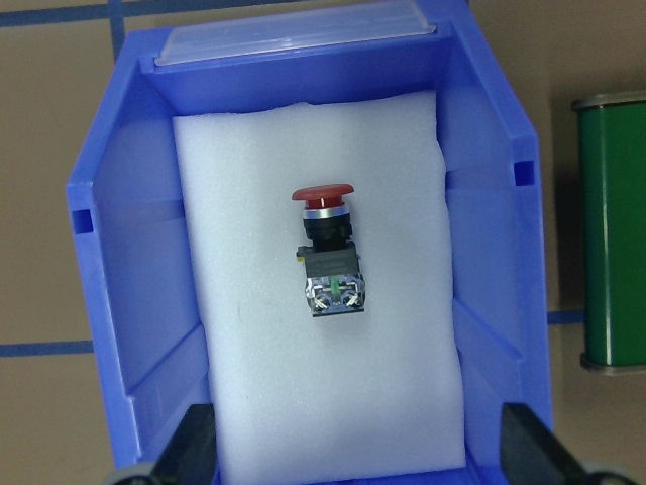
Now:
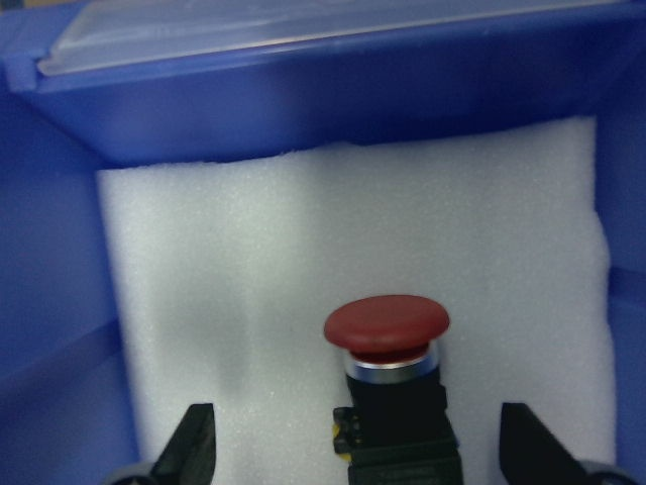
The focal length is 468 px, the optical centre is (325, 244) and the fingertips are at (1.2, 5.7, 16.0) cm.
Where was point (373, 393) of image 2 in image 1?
[315, 224]
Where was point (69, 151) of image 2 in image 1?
[161, 105]
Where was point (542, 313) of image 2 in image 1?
[410, 196]
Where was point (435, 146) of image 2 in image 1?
[352, 105]
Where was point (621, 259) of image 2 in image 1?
[451, 166]
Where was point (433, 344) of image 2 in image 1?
[345, 200]
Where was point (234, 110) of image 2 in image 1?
[247, 85]
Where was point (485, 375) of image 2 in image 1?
[380, 230]
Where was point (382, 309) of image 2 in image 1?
[322, 187]
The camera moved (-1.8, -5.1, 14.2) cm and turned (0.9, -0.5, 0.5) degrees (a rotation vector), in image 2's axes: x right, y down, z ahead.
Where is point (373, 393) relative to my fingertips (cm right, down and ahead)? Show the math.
In image 1: (315, 224)
Lens distortion: small
Without the rotation = (315, 224) rotated by (-0.9, 0.5, -0.5) degrees = (319, 231)
Shift in y = 231 − 393 = -162 px
Pixels from centre = 231 − 244 = -13 px
Depth = (focal length × move down − pixels from centre × move ahead) / shift = (468 × (-5.1) − (-13) × 14.2) / (-162) = (-2386.8 − (-184.6)) / (-162) = -2202.2 / (-162) = 13.6 cm
Right of the camera = (x − centre x) × depth / focal length = (373 − 325) × 13.6 / 468 = 1.4 cm
Down from the camera = (y − centre y) × depth / focal length = (393 − 244) × 13.6 / 468 = 4.3 cm
Offset = (right, down, depth) − fingertips = (1.4, 4.3, 13.6) − (1.2, 5.7, 16.0) = (0.2, -1.4, -2.4) cm
Is that point where the fingertips would close? maybe
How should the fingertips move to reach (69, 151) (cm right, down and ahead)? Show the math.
In image 1: (161, 105)
Lens distortion: small
Without the rotation = (161, 105) rotated by (-0.9, 0.5, -0.5) degrees = (165, 115)
Shift in x = 165 − 69 = 96 px
Pixels from centre = 165 − 325 = -160 px
Depth = (focal length × move right − pixels from centre × move ahead) / shift = (468 × (-1.8) − (-160) × 14.2) / 96 = (-842.4 − (-2272)) / 96 = 1429.6 / 96 = 14.9 cm
Right of the camera = (x − centre x) × depth / focal length = (69 − 325) × 14.9 / 468 = -8.2 cm
Down from the camera = (y − centre y) × depth / focal length = (151 − 244) × 14.9 / 468 = -3.0 cm
Offset = (right, down, depth) − fingertips = (-8.2, -3.0, 14.9) − (1.2, 5.7, 16.0) = (-9.4, -8.7, -1.1) cm
Is that point where the fingertips would close? no
